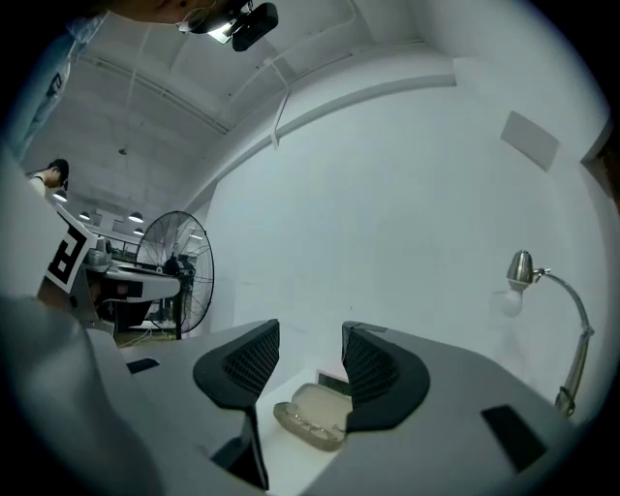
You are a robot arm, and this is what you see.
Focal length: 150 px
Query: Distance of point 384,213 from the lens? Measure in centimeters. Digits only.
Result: 44.6
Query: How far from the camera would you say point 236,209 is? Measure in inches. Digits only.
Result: 38.7
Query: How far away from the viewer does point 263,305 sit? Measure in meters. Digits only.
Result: 0.629
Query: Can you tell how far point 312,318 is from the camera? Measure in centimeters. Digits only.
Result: 49.1
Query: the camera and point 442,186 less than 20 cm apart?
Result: No
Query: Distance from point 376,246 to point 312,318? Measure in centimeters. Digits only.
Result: 32.7
